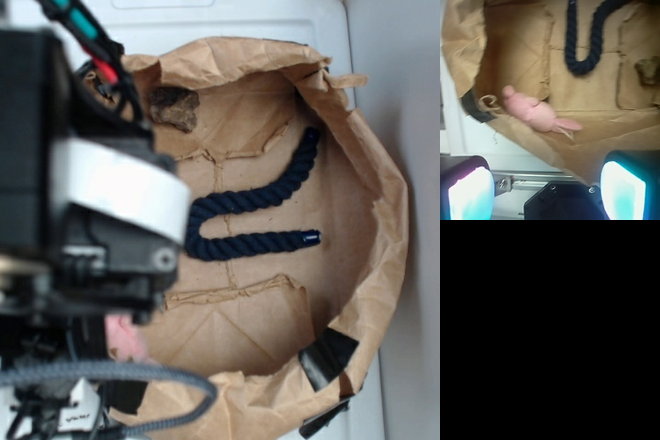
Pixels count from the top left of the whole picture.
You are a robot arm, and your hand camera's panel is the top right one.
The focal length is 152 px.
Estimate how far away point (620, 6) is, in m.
0.20
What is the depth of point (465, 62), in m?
0.12
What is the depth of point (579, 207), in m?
0.22
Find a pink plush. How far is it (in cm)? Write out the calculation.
Position in the image: (538, 114)
Edges: (503, 97), (571, 131)
Apparent span = sqrt((571 - 503)**2 + (131 - 97)**2) = 76 px
Real span ~ 9.6 cm
Depth = focal length * real span / apparent span = 152 * 9.6 / 76 = 19.2 cm
